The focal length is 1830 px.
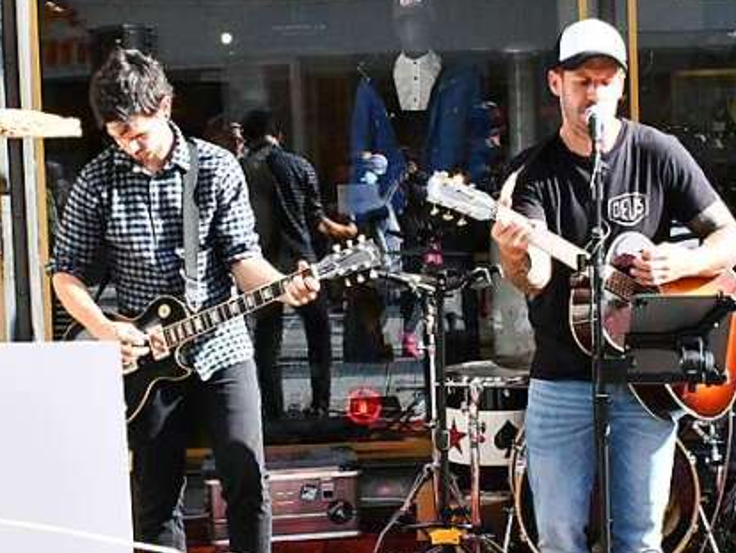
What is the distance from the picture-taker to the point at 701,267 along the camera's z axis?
4792 millimetres

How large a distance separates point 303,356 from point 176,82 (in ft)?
4.01

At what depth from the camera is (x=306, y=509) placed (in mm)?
7217

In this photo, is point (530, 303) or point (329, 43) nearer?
point (530, 303)

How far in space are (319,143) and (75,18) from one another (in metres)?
1.09

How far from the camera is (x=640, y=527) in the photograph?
4858 millimetres

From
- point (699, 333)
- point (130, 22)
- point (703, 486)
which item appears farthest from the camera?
point (130, 22)

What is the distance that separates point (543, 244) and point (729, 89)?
2.90 meters

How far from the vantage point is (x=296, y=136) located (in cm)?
747

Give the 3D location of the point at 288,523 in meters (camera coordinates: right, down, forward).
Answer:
(-0.31, 0.97, 7.21)

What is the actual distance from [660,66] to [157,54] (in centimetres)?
203

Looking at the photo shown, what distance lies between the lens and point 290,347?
7.51 meters

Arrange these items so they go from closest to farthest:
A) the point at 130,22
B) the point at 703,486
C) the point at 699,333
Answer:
the point at 699,333 < the point at 703,486 < the point at 130,22

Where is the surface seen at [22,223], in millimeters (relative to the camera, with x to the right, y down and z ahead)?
(-1391, -213, 7451)

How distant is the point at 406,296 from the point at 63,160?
4.92 ft

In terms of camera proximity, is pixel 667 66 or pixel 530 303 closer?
pixel 530 303

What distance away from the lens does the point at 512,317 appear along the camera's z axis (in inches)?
295

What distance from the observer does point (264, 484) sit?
5098 millimetres

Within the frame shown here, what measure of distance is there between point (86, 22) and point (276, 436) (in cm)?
184

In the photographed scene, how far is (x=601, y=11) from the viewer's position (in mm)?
7352

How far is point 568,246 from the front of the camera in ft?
15.7

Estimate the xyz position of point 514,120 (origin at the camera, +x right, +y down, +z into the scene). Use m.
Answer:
(0.60, -0.64, 7.45)
